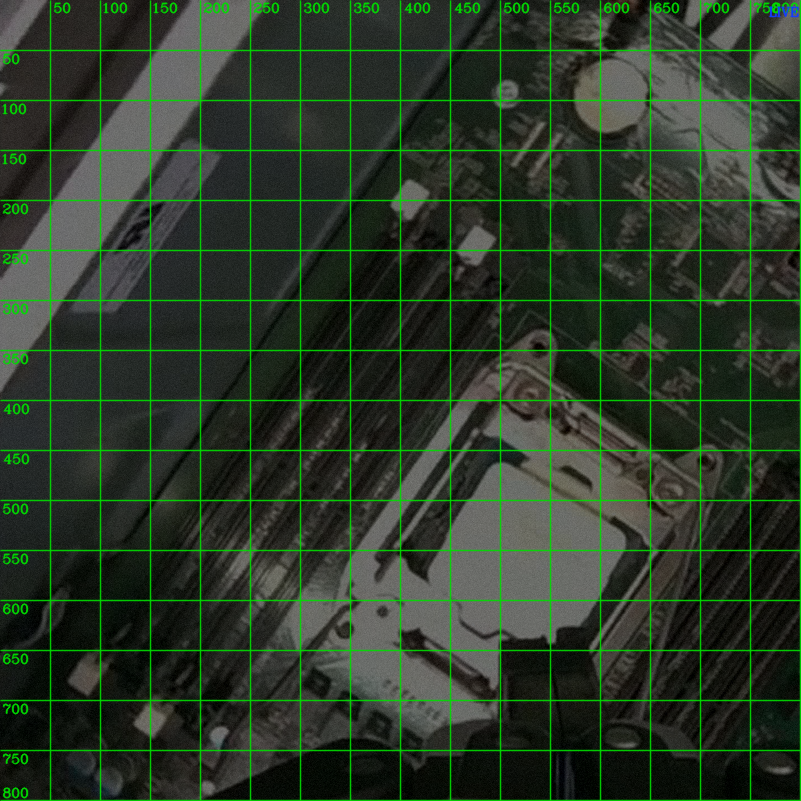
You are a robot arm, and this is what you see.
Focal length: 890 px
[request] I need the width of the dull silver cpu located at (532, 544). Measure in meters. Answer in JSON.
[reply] {"value_m": 0.044}
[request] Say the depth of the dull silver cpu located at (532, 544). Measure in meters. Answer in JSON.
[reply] {"value_m": 0.233}
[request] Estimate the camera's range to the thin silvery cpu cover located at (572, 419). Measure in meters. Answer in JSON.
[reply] {"value_m": 0.236}
